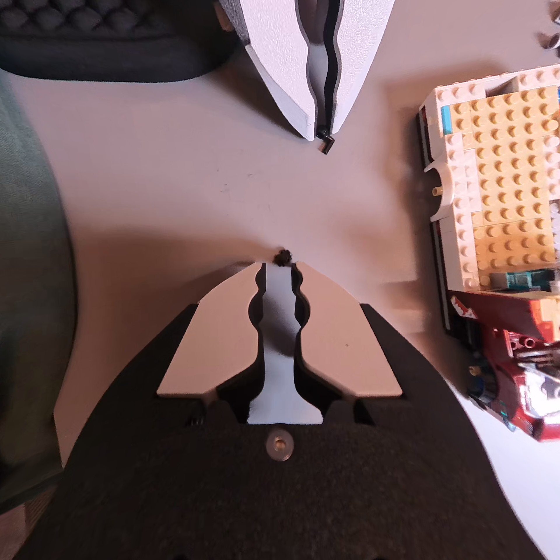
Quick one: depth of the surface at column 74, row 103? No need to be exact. It's roughly 15cm from the lens.
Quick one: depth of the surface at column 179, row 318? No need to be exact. It's roughly 9cm from the lens.
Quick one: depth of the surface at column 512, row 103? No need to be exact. It's roughly 12cm from the lens.
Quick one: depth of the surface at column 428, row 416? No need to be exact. It's roughly 6cm from the lens.
